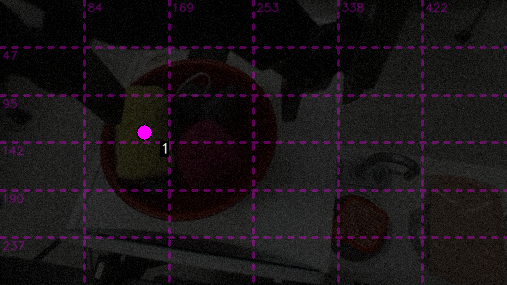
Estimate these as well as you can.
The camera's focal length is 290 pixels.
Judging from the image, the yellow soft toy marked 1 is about 0.08 meters long.
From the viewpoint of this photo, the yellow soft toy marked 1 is 0.24 meters away.
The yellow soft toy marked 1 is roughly 0.04 meters across.
